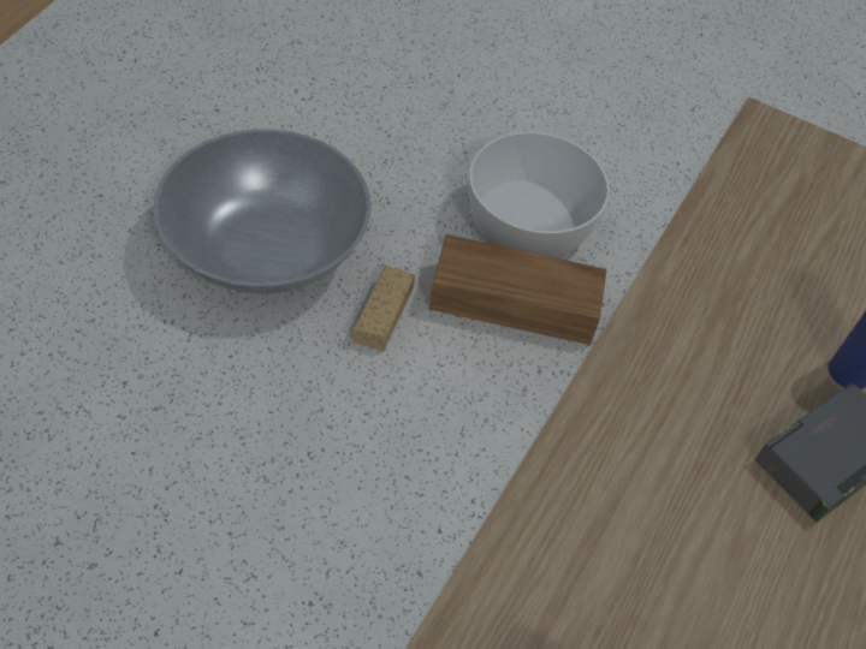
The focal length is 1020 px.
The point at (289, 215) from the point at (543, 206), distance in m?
0.18
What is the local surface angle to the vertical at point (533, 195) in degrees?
90
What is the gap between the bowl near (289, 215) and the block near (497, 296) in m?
0.05
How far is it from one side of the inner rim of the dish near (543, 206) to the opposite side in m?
0.09
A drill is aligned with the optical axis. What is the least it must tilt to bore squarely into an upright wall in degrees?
53
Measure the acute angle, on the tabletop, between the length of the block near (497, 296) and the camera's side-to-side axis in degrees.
12
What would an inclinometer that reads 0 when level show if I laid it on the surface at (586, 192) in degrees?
73
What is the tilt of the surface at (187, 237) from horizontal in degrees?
47
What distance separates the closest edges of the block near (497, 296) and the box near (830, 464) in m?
0.13
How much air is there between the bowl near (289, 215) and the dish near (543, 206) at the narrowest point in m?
0.07
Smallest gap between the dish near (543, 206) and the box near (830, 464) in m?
0.18
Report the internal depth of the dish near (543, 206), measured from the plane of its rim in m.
0.04
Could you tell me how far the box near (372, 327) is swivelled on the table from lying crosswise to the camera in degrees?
71
